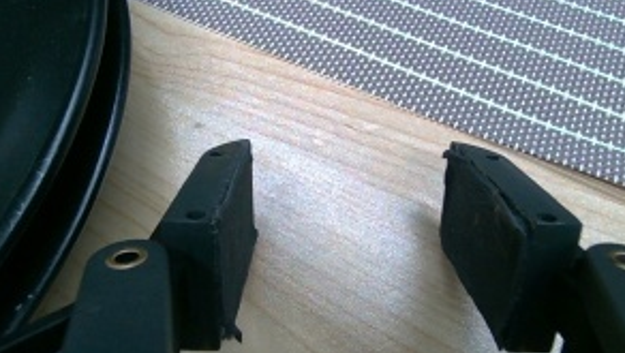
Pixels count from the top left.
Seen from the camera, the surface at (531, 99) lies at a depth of 12.9 cm.
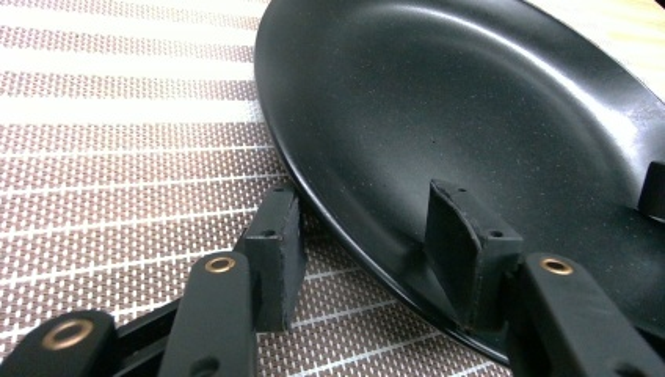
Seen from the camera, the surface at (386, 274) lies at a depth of 7.6 cm.
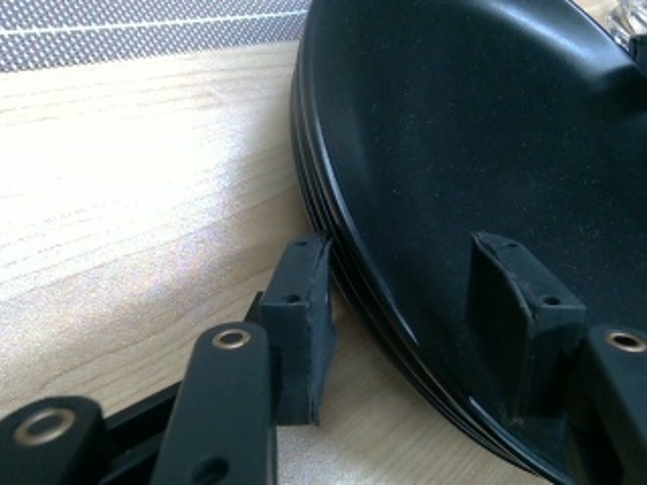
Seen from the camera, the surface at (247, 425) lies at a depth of 5.4 cm.
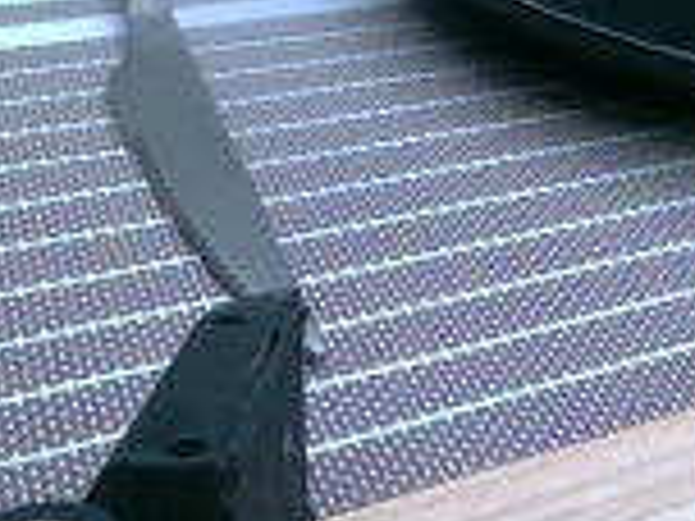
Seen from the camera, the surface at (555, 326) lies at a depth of 17.8 cm.
